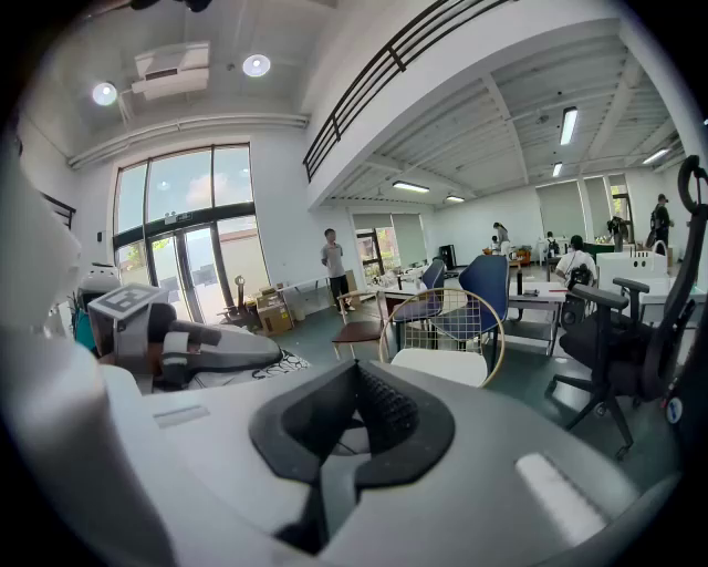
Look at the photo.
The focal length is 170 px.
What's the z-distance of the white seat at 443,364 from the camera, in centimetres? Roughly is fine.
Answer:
Approx. 61 centimetres.
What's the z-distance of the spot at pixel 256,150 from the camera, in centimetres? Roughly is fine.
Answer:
Approx. 291 centimetres.
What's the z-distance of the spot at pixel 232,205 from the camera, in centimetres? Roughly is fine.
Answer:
Approx. 298 centimetres.
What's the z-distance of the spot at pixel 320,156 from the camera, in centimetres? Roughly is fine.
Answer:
Approx. 292 centimetres.
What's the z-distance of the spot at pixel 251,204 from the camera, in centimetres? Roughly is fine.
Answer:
Approx. 318 centimetres.
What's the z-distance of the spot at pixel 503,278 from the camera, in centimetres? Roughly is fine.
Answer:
Approx. 82 centimetres.
